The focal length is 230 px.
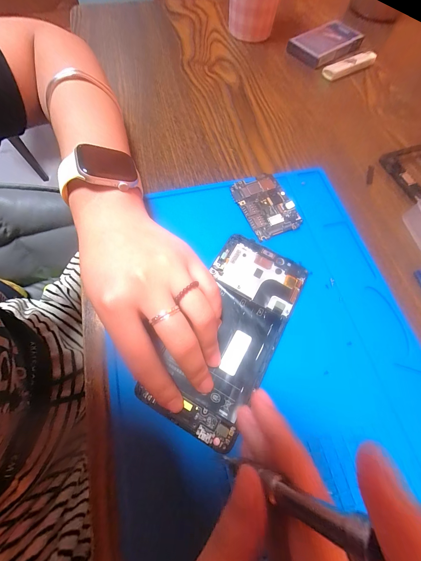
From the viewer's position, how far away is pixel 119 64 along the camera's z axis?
0.308m

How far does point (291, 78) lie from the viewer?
11.69 inches

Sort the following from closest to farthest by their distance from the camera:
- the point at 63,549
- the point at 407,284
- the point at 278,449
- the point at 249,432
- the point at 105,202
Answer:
the point at 278,449 → the point at 249,432 → the point at 105,202 → the point at 407,284 → the point at 63,549

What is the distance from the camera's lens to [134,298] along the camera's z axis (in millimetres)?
125

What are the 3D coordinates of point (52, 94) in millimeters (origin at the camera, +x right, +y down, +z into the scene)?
(-135, -159, 195)

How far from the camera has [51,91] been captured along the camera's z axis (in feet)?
0.638

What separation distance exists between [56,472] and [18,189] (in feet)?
1.466

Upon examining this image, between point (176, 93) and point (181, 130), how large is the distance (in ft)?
0.224

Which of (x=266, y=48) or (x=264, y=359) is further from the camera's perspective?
(x=266, y=48)

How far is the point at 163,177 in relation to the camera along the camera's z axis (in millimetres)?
233

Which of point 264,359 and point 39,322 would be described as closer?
point 264,359

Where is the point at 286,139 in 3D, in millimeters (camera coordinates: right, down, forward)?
(87, -161, 260)

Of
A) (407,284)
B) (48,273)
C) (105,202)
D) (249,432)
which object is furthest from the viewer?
(48,273)

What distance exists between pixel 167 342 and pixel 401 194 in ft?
0.891

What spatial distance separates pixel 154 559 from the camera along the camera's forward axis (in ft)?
0.418

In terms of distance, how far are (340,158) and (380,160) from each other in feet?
0.136

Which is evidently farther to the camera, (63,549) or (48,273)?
(48,273)

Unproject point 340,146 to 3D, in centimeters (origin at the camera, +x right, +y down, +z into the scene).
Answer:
(14.7, -15.2, 25.9)

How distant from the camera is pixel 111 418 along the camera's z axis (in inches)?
6.04

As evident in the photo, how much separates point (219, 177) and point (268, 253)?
0.102 metres

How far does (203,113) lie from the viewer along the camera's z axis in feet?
0.897

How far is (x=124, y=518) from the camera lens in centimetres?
13.5

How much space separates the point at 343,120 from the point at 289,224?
18.5 cm
